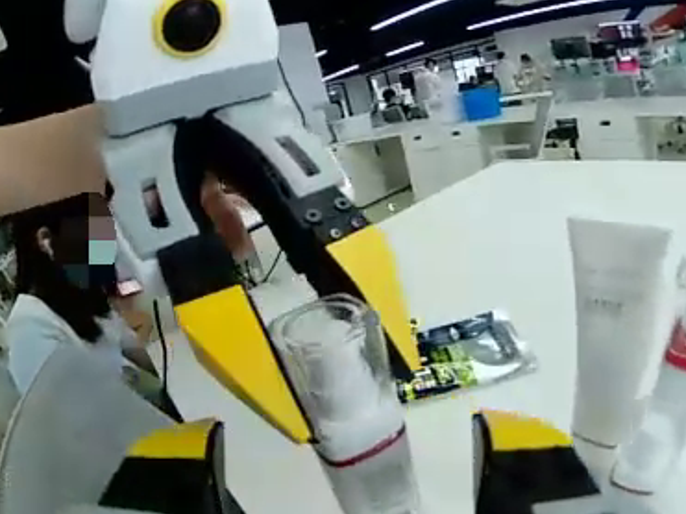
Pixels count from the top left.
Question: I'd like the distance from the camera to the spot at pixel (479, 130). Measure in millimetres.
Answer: 2593 mm

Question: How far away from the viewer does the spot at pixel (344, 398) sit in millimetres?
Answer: 95 mm

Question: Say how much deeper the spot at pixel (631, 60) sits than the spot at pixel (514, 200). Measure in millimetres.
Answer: 2392 mm

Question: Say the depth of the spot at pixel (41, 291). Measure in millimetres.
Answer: 580 mm

